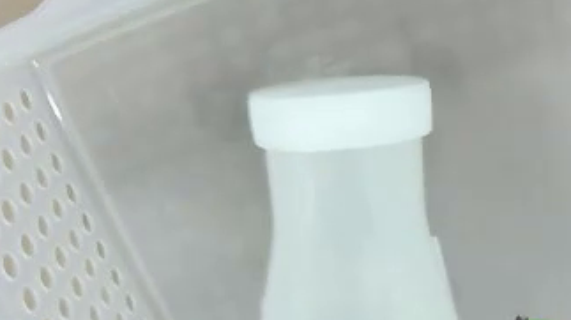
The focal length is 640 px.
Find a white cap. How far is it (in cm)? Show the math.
Location: (354, 112)
Endpoints: (249, 121), (431, 106)
Apparent span = √((431 − 249)² + (121 − 106)²) = 183 px
Actual span ≈ 5.0 cm
Distance from the camera = focal length × actual span / apparent span = 640 × 5.0 / 183 = 17.5 cm
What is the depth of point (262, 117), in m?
0.172
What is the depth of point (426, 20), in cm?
20.3
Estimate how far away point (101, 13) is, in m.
0.132
